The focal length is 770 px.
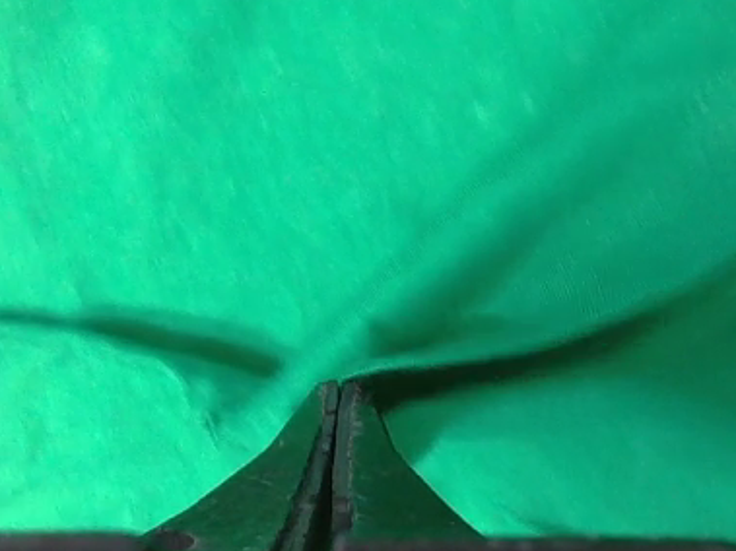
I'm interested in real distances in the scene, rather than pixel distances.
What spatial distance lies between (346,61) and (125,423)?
131mm

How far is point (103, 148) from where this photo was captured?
19.8 cm

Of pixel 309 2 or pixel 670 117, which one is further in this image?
pixel 309 2

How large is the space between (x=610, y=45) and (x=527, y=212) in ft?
0.109

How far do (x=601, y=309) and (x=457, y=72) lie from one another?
0.176 feet

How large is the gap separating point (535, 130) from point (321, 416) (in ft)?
0.222

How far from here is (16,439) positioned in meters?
0.256

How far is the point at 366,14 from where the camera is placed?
0.156m

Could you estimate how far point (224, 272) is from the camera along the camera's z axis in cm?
19.3

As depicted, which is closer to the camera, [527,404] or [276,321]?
[527,404]

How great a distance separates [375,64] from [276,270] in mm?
55

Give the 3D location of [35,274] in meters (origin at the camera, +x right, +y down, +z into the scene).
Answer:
(-0.099, 0.000, 0.226)

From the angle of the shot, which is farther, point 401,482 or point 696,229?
point 696,229

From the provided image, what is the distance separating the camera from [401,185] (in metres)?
0.164

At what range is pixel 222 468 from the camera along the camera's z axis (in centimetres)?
20.9

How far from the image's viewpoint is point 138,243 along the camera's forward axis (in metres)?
0.203

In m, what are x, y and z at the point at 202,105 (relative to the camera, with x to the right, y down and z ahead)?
(-0.039, -0.040, 0.180)

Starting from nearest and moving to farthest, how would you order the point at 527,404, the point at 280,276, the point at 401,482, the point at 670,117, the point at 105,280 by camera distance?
the point at 401,482 → the point at 670,117 → the point at 527,404 → the point at 280,276 → the point at 105,280

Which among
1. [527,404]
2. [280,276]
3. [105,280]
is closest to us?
[527,404]

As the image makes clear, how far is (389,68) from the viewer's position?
0.157 meters

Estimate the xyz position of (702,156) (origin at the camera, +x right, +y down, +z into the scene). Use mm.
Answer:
(58, -21, 133)

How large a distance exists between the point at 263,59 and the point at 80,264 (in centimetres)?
8.7

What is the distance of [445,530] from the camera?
77 mm
